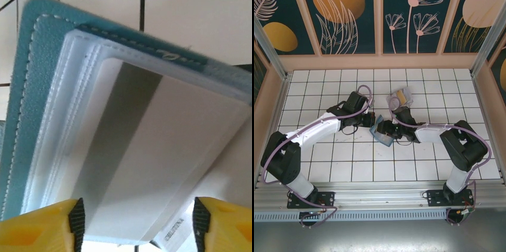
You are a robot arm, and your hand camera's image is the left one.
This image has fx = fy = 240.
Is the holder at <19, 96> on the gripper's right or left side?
Left.

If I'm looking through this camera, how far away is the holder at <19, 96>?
73 millimetres.

